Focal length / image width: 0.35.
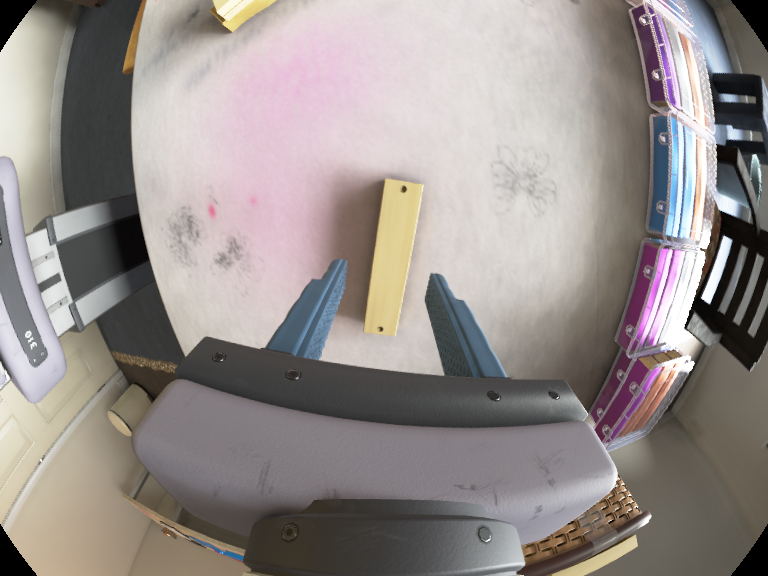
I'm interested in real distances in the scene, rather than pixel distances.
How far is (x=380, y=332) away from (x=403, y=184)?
14.9 cm

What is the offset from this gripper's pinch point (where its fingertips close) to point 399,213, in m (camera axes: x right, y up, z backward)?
(0.011, 0.060, -0.025)

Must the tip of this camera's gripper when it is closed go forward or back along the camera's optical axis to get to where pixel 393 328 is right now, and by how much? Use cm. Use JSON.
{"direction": "forward", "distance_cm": 7.1}

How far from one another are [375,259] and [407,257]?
0.030 m

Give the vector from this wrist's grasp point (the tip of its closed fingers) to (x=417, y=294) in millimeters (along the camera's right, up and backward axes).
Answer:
(33, -12, -79)

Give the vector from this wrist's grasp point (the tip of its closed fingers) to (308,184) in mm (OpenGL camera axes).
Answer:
(-75, 94, -34)

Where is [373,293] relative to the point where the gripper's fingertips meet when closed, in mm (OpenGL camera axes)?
(-12, -11, -55)

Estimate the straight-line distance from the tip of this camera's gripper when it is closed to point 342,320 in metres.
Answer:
0.112

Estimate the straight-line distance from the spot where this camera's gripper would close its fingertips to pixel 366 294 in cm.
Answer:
8.3

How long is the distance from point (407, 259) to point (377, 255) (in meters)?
0.028

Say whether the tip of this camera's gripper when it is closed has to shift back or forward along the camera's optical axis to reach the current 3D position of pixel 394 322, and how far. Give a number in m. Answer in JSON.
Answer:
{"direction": "forward", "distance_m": 0.068}

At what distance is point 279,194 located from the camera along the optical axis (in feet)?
0.806

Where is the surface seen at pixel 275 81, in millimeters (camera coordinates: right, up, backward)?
(-107, 203, -198)

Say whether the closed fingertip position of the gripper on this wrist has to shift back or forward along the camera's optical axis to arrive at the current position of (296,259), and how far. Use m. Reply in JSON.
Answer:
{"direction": "forward", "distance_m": 0.064}

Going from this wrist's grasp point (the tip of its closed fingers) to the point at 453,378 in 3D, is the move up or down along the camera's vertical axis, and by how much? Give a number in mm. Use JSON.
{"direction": "down", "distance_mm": 33}

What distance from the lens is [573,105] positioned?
197mm

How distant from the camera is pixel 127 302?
1101mm

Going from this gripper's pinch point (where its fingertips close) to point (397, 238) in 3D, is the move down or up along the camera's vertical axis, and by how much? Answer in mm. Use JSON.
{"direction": "up", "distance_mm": 39}

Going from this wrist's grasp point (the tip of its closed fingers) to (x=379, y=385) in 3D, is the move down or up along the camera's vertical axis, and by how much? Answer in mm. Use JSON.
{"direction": "down", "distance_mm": 32}

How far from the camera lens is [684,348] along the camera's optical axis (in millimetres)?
1235
